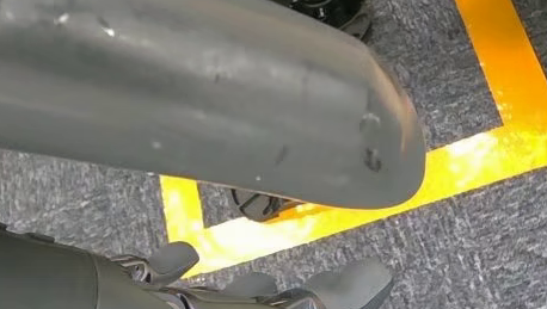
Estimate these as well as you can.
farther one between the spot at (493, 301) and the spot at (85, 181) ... the spot at (85, 181)
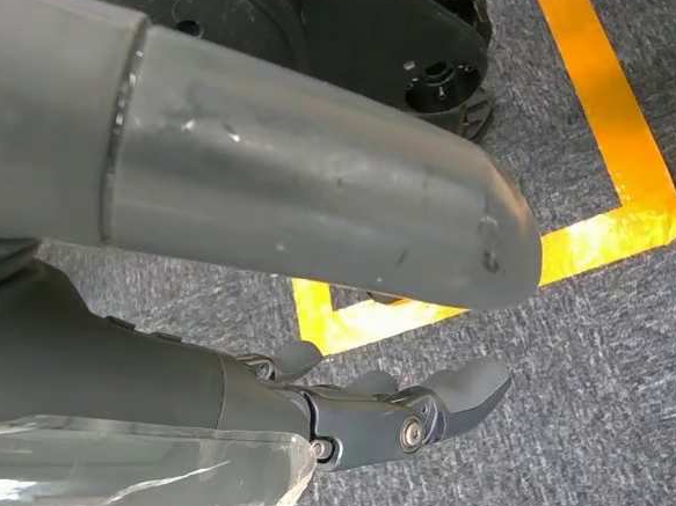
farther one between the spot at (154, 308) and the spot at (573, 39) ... the spot at (154, 308)
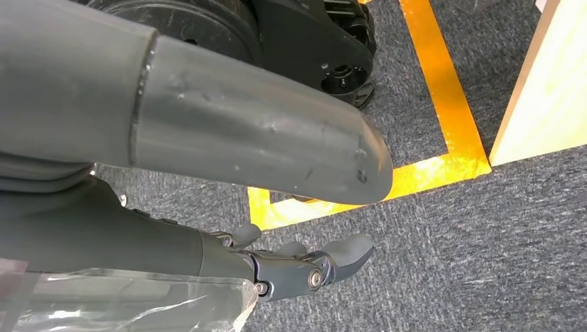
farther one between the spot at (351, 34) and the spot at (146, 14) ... the spot at (351, 34)
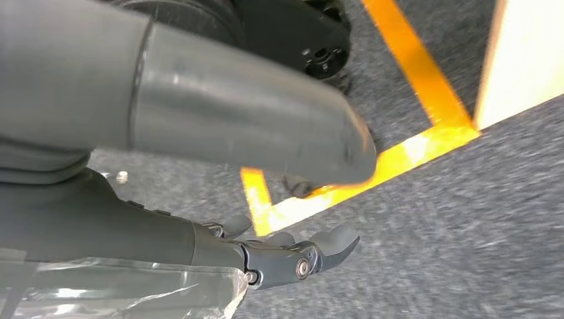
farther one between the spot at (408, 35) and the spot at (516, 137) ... the spot at (408, 35)
